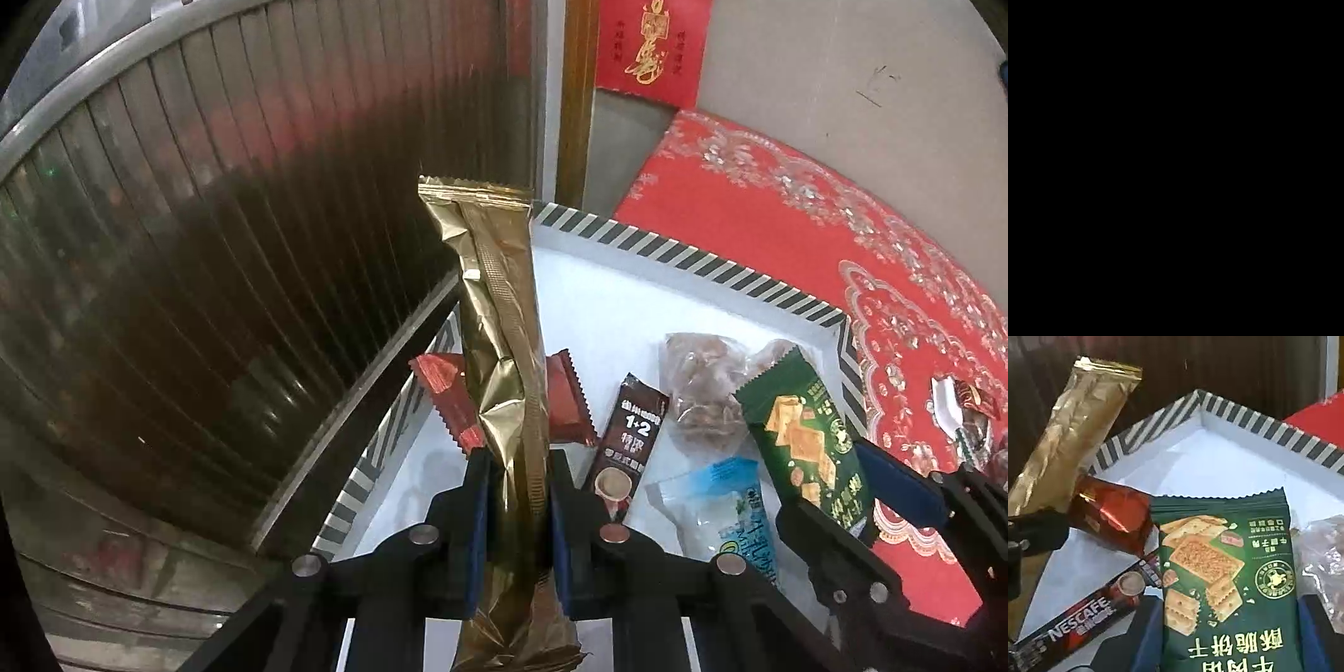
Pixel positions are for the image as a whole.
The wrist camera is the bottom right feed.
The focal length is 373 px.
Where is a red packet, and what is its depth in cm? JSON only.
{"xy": [1115, 515], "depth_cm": 21.2}
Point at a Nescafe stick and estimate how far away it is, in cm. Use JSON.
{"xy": [1079, 632], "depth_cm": 17.8}
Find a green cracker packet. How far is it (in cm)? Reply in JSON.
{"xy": [1224, 548], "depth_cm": 13.2}
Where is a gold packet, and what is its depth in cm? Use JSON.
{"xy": [1079, 427], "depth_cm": 18.8}
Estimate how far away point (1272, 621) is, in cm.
11.6
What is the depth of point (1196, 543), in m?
0.133
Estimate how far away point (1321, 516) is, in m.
0.231
